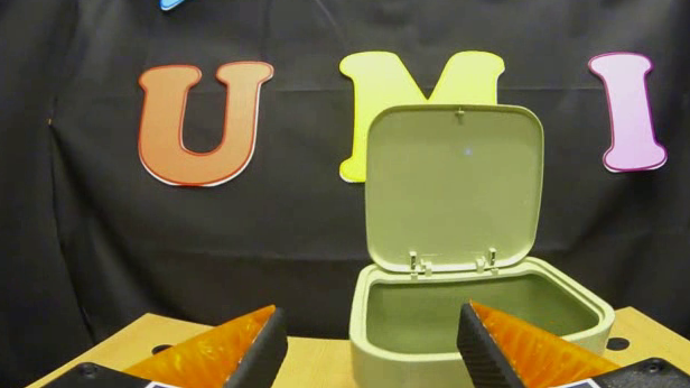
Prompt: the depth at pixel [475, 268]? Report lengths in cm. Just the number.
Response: 34.6

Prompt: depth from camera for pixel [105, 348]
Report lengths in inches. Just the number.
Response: 19.2

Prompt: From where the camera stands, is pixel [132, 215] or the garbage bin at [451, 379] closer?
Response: garbage bin at [451, 379]

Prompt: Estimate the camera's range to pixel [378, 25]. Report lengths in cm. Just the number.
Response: 65.9

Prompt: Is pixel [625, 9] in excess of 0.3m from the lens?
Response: Yes

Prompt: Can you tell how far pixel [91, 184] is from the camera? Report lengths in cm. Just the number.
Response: 65.8

